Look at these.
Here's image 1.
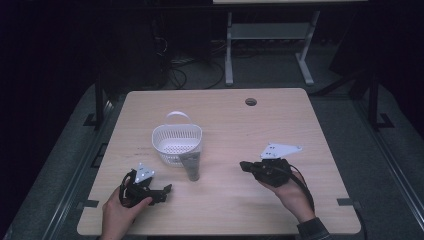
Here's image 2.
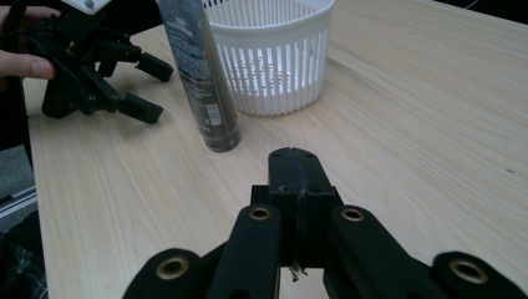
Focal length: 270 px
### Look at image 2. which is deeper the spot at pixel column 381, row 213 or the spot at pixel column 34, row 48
spot at pixel column 34, row 48

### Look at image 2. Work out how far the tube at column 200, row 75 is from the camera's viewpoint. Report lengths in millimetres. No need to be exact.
198

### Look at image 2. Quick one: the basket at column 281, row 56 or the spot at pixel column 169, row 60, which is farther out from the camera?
spot at pixel column 169, row 60

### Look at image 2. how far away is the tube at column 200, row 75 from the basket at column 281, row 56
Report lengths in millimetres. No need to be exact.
76

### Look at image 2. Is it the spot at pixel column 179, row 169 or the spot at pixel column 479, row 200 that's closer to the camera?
spot at pixel column 479, row 200

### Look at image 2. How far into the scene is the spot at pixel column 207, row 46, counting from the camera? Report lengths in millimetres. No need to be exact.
185

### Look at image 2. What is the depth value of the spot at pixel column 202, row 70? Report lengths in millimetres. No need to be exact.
195

